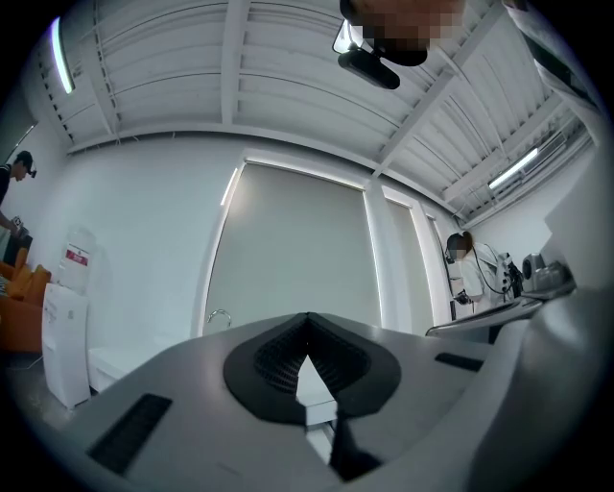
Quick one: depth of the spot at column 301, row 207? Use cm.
around 140 centimetres
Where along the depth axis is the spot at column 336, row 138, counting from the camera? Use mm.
around 1465 millimetres
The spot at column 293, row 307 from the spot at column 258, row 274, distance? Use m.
around 0.36 metres
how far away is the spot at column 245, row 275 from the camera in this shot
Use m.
around 1.02 metres
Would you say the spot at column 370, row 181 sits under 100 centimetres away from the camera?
no
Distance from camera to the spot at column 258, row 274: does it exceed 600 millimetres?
yes
